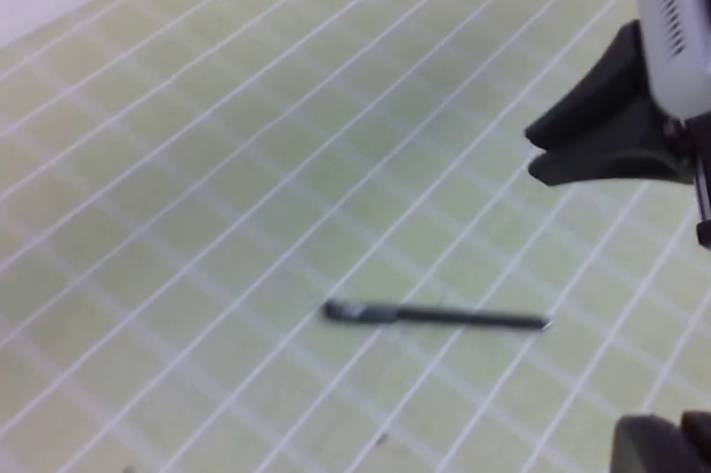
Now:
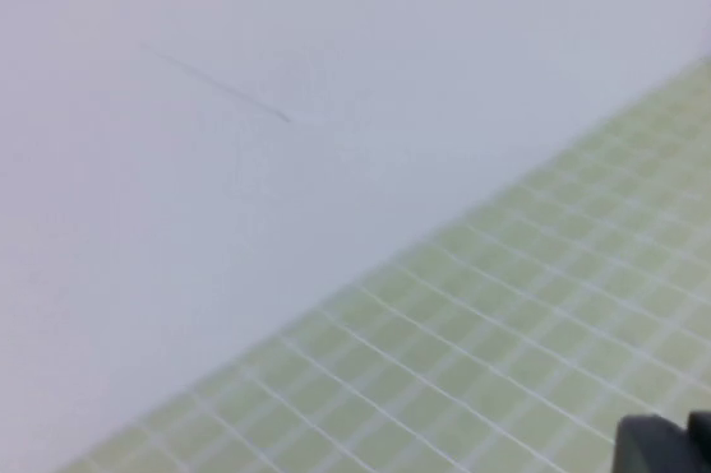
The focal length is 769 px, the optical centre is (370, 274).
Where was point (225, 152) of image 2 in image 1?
out of view
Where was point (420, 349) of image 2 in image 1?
[201, 88]
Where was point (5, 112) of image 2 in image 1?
out of view
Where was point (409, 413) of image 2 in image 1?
[187, 164]
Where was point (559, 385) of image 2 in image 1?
[360, 137]
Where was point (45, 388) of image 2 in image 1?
out of view
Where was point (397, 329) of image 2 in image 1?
[172, 61]
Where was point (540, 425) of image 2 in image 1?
[338, 180]
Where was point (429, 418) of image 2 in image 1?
[212, 171]
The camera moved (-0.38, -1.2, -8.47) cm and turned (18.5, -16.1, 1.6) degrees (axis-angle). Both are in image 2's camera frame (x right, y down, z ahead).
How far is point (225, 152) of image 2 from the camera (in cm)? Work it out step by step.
Same point in image 1: out of view, so can't triangulate
Depth by eye ≈ 57.2 cm
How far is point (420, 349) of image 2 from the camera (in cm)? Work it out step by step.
Same point in image 1: (201, 88)
Lens distortion: small
Corrected for the turn = (201, 88) rotated by (-18.5, 16.1, -1.6) degrees = (422, 344)
Parallax in y = 344 − 349 = -5 px, too small to triangulate
Depth by eye ≈ 67.6 cm
